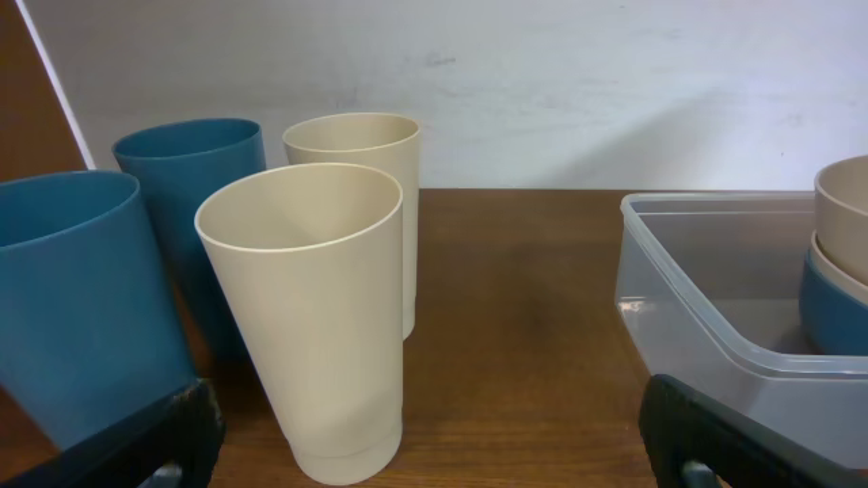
- the blue bowl near x=833, y=312 depth value: 0.30 meters
- lateral correction for the container near x=715, y=246: right 0.24 meters
- the blue bowl near x=833, y=312 L/R of the fingertips: right
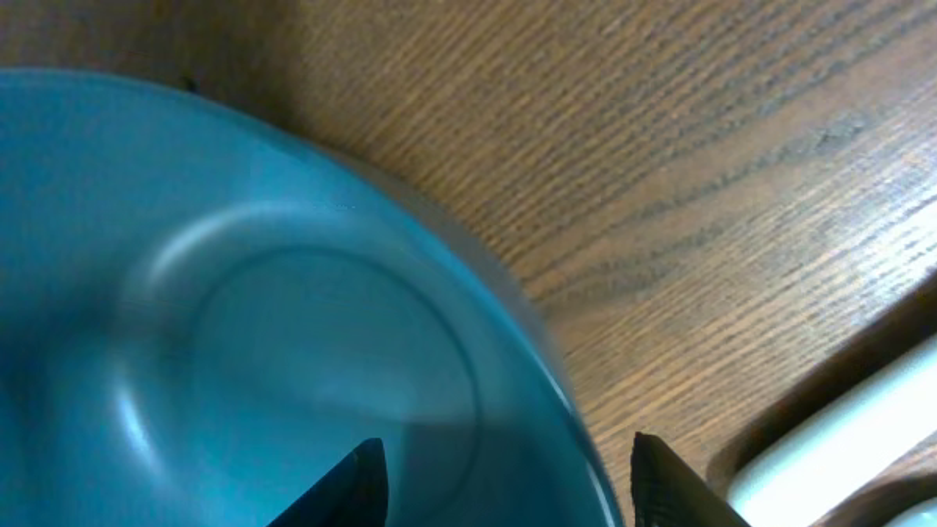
- the blue bowl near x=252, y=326 depth value: 0.14 meters
- lateral correction for the blue bowl: left 0.07 meters
